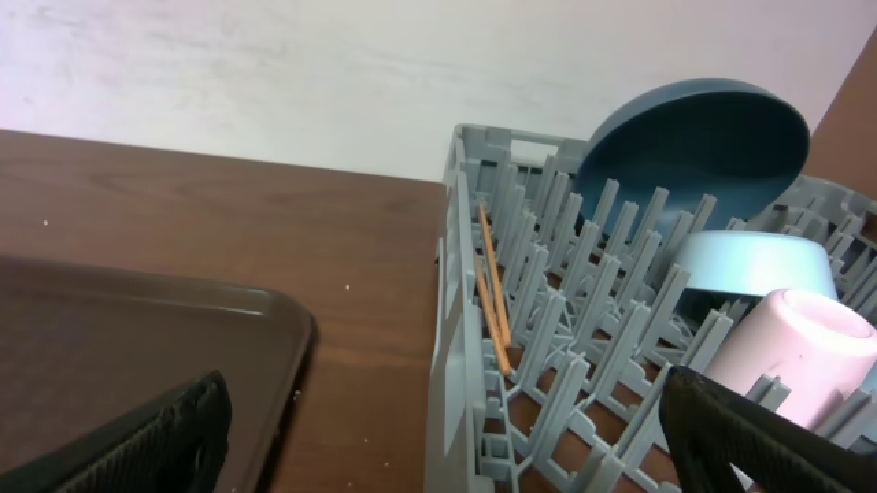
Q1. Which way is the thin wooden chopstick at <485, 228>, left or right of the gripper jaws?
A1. Right.

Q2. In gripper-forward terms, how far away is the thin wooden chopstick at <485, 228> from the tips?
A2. 38.2 cm.

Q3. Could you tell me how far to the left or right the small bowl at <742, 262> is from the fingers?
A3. Right by 22.4 cm.

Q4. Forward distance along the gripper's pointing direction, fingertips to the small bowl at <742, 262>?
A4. 21.9 cm.

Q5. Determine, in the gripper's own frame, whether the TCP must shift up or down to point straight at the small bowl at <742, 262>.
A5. Down.

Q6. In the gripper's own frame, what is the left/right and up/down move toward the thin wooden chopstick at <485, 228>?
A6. Right by 5.4 cm, down by 11.5 cm.

